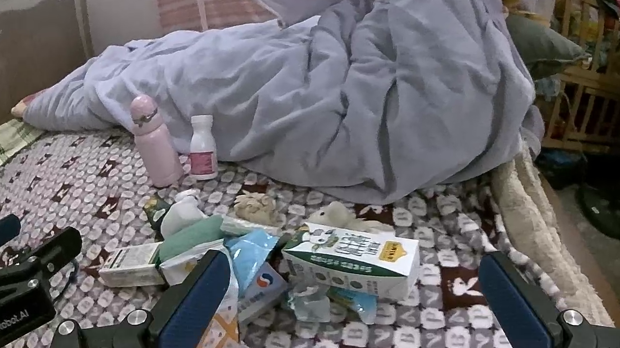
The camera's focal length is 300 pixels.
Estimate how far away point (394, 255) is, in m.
0.243
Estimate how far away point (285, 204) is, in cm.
41.4
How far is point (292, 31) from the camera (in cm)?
48.3
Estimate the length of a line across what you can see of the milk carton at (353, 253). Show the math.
Actual size ~ 5.5 cm
Edge pixels: (345, 289), (359, 231)
Apparent size = sqrt((359 - 345)**2 + (289 - 231)**2) = 60 px
